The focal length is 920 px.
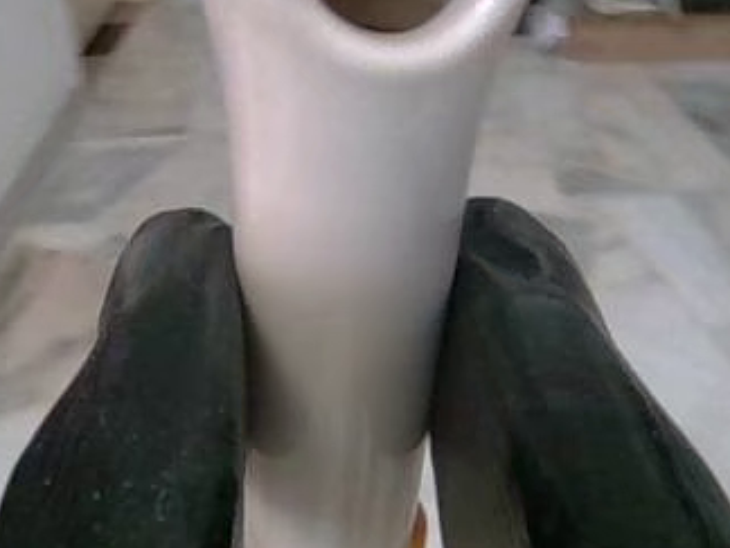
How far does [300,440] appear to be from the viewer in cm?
9.0

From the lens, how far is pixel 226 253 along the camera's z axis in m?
0.085

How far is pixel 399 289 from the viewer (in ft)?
0.261

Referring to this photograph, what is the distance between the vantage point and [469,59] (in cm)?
6.7

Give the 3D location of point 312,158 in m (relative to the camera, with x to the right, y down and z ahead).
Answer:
(-0.004, -0.009, 0.070)

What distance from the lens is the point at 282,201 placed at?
7.3 cm

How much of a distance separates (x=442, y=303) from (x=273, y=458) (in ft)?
0.076

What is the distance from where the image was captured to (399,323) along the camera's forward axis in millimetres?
82

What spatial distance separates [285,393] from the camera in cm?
8.6

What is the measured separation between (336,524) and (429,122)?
4.9cm

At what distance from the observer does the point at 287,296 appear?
0.079 m

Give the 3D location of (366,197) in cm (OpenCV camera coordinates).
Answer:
(0.0, -0.6, 7.2)

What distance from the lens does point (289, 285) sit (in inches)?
3.08

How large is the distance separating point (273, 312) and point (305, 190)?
0.044ft

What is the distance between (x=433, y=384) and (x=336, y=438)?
0.037ft

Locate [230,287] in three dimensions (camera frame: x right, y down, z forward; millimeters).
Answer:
(-12, 1, 81)
